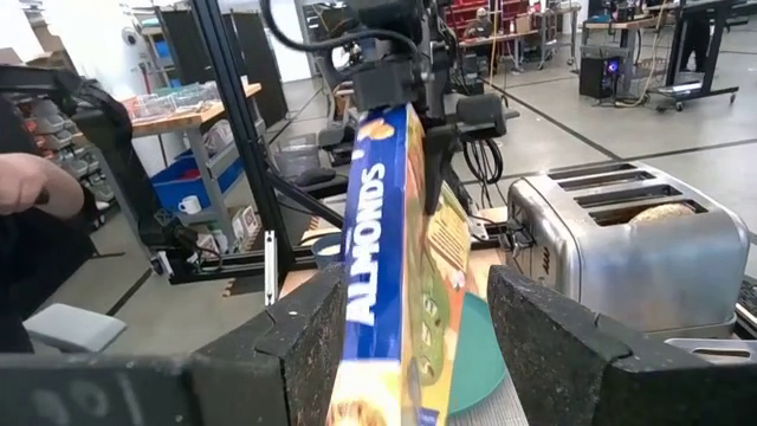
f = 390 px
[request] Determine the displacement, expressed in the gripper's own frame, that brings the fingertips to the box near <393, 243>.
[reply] Left: 0.5 cm, down: 5.5 cm, forward: 14.6 cm
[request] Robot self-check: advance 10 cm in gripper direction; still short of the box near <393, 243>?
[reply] Yes
